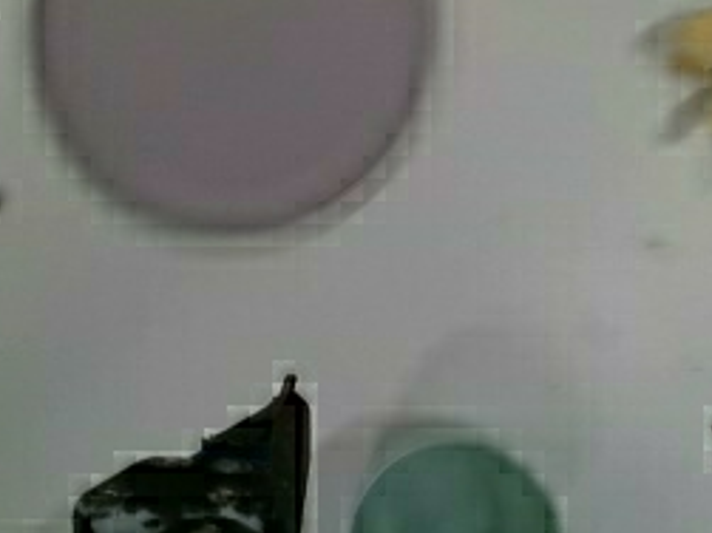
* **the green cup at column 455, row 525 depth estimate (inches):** 20
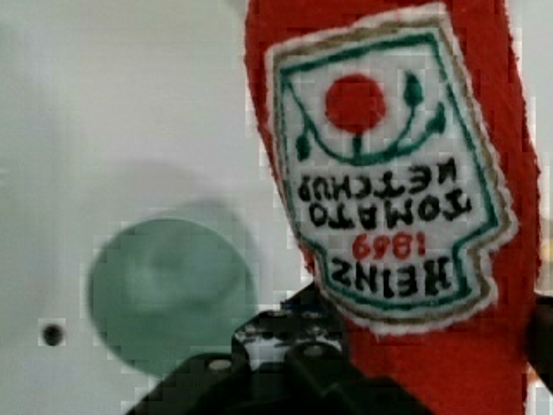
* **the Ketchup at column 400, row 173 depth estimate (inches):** 5
